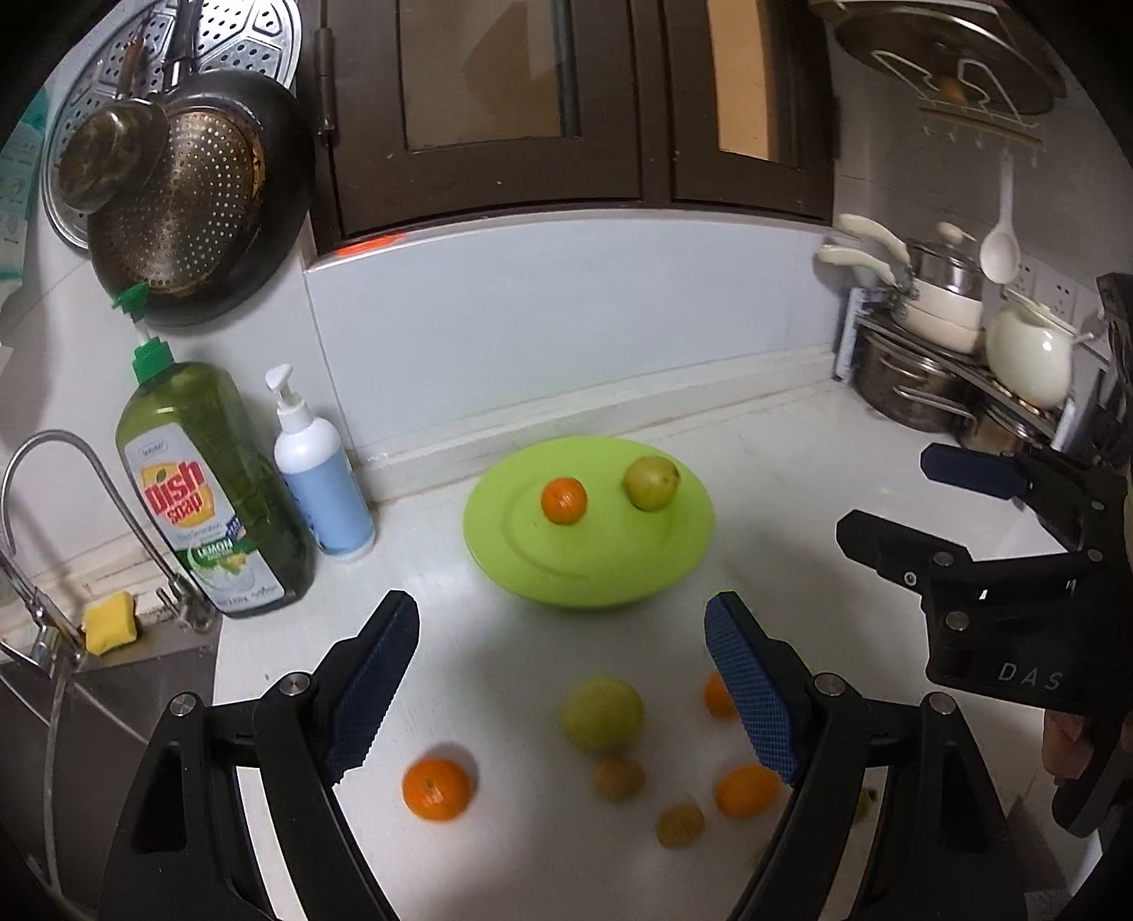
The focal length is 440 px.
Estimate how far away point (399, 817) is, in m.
0.19
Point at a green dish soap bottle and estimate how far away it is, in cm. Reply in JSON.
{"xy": [214, 496], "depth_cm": 24.1}
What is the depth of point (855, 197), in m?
0.48
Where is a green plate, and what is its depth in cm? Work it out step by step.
Position in the image: (619, 555)
Opposite edges: (463, 522), (714, 522)
Apparent size = 714 - 463 = 251 px
Physical size ≈ 21.9 cm
Distance from the camera = focal length * physical size / apparent size = 440 * 21.9 / 251 = 38.4 cm
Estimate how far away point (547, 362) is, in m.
0.44
